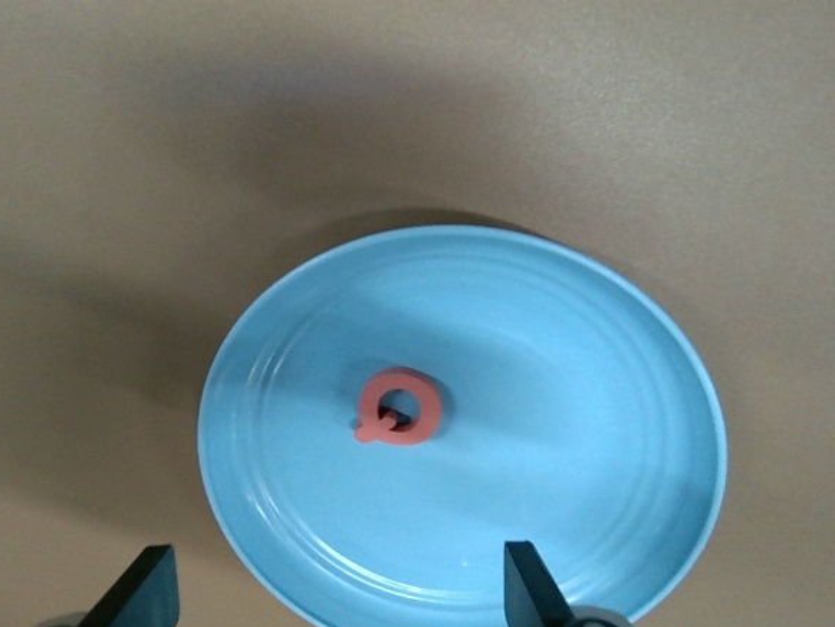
Depth aside, aligning with the blue plate at [578, 445] needs a move of 9.0 cm to the right and 1.5 cm up.
